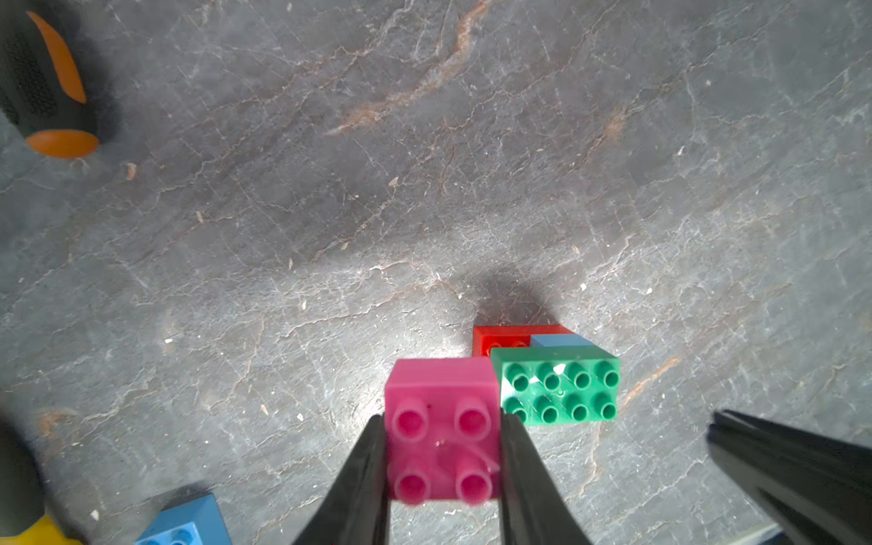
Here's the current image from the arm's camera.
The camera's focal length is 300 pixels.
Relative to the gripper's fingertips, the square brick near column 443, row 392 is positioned 1 millimeter right, 22 millimeters up and 3 millimeters back.
